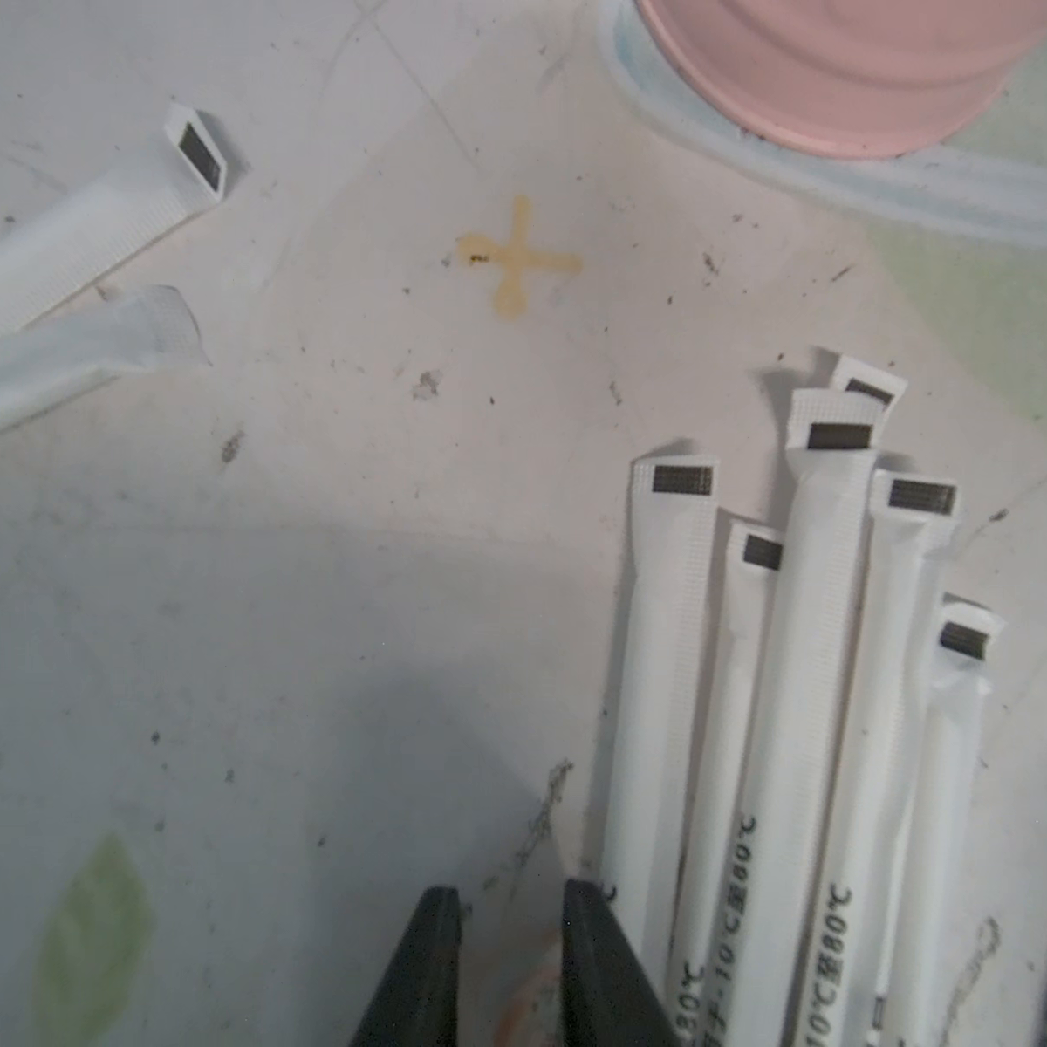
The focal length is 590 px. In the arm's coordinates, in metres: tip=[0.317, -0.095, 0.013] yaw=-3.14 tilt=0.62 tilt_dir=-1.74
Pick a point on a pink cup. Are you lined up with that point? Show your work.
Pink cup: at (845, 78)
Spot straight below the gripper: (506, 884)
Gap right in the picture: about 0.059 m
Gap up in the picture: about 0.131 m
Picture right, in the arm's axes = (cos(yaw), sin(yaw)) = (cos(-3.14), sin(-3.14)) = (-1.000, -0.002)
Picture up, in the arm's axes = (-sin(yaw), cos(yaw)) = (0.002, -1.000)
Move = gap right * picture right + gap up * picture up = 0.059 * (-1.000, -0.002) + 0.131 * (0.002, -1.000) = (-0.059, -0.131) m
Target = tip + move = (0.317, -0.095) + (-0.059, -0.131) = (0.258, -0.226) m
Distance to move = sqrt((-0.059)^2 + (-0.131)^2) = 0.144 m
Lined up (within 0.02 m)? 0.144 >= 0.02, so no
